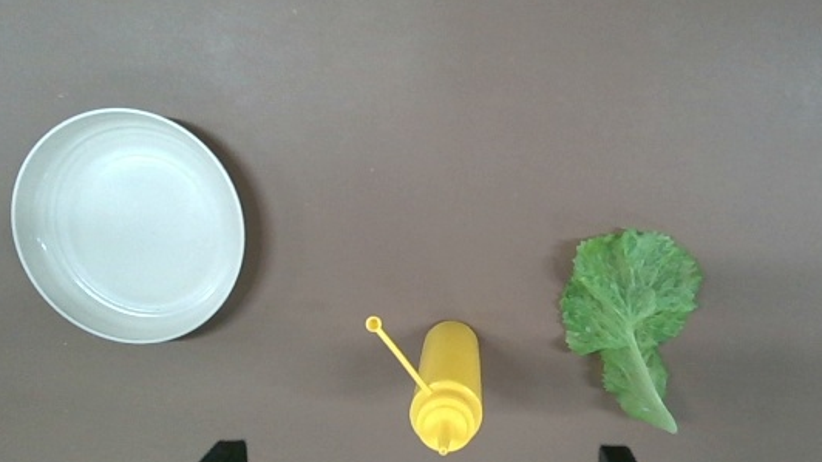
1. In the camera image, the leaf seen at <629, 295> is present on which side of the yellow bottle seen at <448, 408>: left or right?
Right.
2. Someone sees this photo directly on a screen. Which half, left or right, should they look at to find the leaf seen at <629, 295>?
Right.
